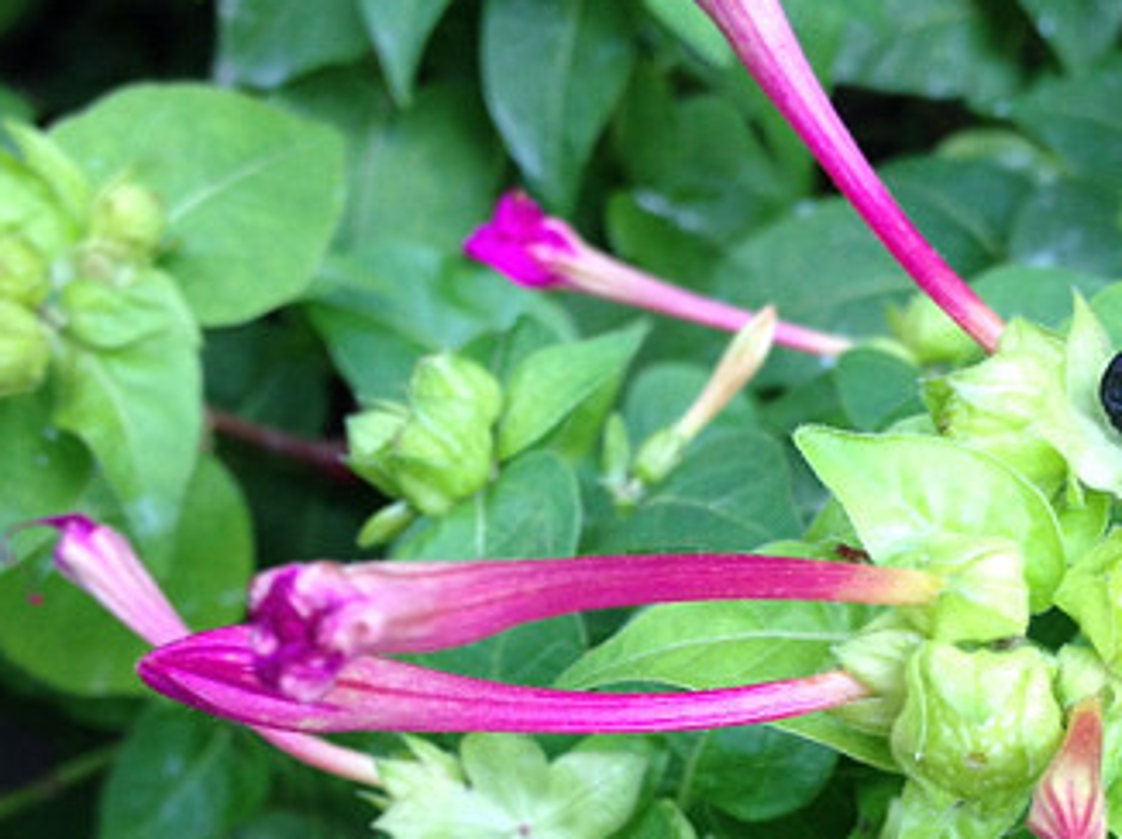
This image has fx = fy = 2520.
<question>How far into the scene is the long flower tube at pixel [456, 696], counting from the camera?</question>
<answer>5.8 inches</answer>
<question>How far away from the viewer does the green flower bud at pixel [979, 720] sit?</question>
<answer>5.9 inches</answer>
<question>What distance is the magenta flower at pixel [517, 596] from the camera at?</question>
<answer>5.5 inches</answer>
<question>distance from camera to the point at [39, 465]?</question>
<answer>9.2 inches</answer>
